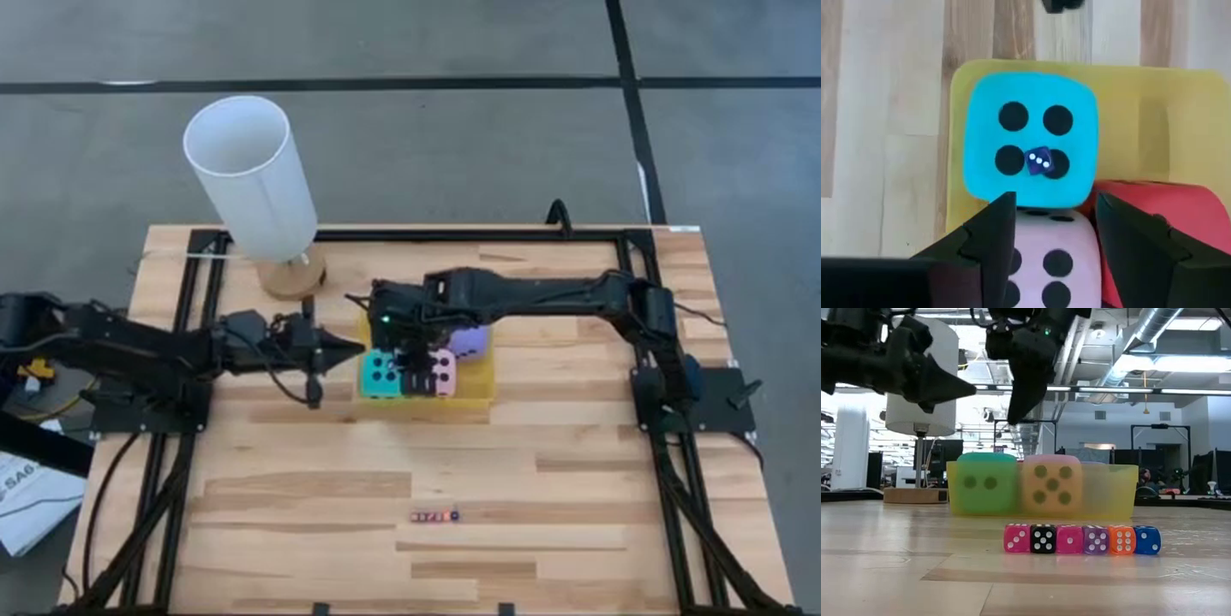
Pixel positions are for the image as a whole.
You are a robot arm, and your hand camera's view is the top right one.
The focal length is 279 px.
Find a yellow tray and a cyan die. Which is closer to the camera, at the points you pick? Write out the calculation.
Yellow tray: at (1184, 111), depth ≈ 24.7 cm
Cyan die: at (1029, 140), depth ≈ 15.9 cm
Comparison: 15.9 < 24.7
Answer: cyan die
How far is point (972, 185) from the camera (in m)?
0.16
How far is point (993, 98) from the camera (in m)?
0.16
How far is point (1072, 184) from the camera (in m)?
0.16
